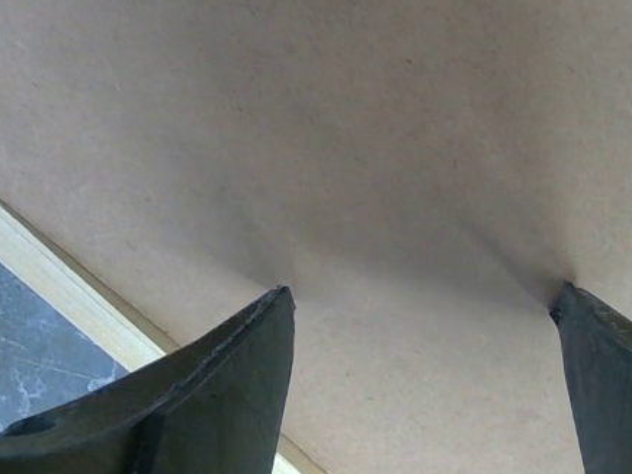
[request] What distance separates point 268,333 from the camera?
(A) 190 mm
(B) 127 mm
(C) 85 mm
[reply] (B) 127 mm
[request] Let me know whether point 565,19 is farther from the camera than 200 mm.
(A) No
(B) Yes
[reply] (A) No
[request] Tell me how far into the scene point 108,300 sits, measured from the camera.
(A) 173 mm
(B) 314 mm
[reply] (A) 173 mm
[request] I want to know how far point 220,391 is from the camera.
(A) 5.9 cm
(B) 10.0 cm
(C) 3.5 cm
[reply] (B) 10.0 cm
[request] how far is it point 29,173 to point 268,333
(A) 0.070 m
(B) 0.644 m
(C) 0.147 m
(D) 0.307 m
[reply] (A) 0.070 m
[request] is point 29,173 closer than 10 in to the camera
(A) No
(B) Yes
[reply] (B) Yes
